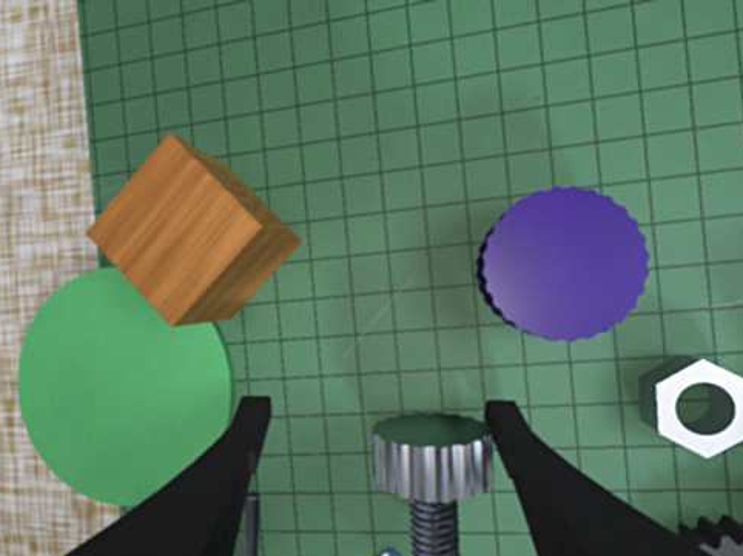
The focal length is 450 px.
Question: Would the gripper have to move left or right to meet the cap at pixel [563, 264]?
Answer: right

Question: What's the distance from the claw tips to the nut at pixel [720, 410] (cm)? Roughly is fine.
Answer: 11 cm

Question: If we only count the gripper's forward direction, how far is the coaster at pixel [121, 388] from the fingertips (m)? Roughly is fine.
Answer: 0.03 m

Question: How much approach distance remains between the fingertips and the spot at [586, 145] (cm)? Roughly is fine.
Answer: 3 cm

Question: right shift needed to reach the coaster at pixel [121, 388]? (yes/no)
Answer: no

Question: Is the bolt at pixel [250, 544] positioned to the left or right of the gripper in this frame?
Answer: left

